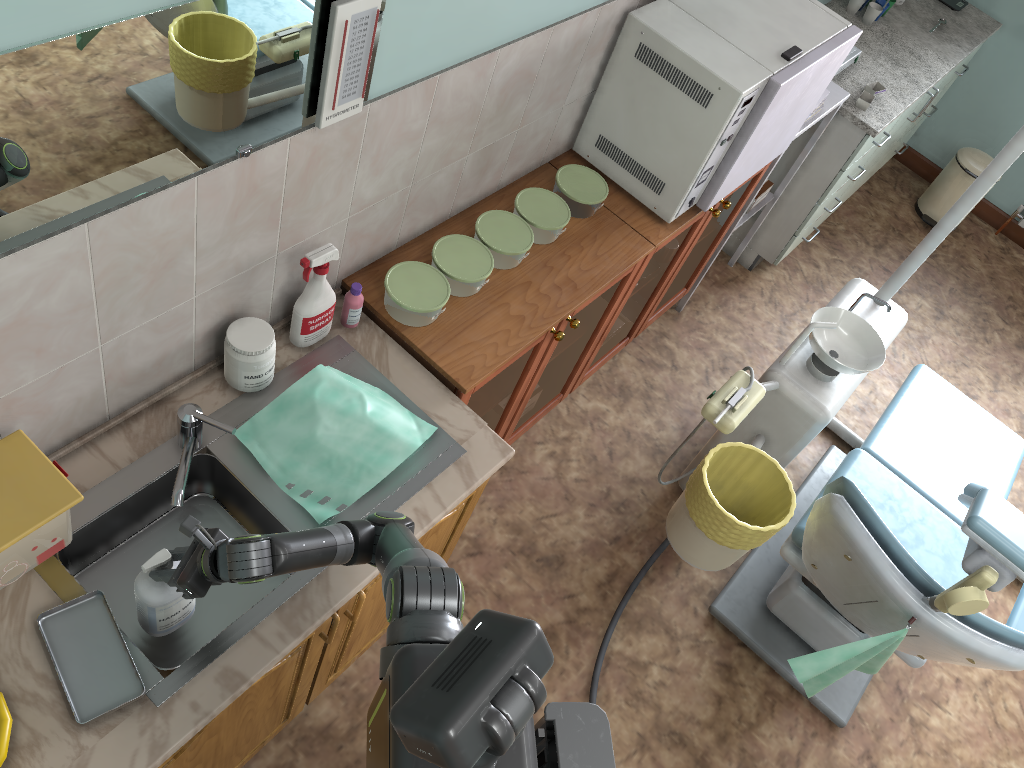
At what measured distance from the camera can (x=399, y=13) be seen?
1.646m

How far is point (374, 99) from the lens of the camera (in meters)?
1.763

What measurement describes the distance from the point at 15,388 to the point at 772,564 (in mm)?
2408

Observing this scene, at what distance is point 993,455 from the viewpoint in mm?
3099

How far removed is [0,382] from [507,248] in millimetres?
1203

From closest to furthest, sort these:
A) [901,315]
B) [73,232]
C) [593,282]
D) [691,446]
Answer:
[73,232] → [593,282] → [901,315] → [691,446]

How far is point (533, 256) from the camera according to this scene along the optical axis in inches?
94.05

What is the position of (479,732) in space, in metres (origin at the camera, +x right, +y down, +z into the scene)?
(-0.034, 0.367, 0.944)

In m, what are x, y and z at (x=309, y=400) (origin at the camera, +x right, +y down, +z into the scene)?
(-0.415, 0.034, 1.837)

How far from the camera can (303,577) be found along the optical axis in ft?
5.615

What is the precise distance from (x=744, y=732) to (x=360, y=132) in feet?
6.782

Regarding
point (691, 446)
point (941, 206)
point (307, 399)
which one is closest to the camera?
point (307, 399)

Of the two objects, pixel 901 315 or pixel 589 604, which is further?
pixel 901 315

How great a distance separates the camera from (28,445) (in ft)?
5.005

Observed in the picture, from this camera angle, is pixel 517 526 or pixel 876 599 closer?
pixel 876 599

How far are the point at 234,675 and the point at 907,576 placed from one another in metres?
1.456

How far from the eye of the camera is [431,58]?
182.8cm

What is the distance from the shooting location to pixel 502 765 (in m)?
1.121

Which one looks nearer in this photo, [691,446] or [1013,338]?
[691,446]

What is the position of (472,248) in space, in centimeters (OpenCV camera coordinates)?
(-9.9, -33.8, 223.7)

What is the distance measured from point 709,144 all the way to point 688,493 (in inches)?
36.73

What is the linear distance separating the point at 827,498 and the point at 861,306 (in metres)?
1.019

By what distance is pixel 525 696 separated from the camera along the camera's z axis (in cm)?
97.5
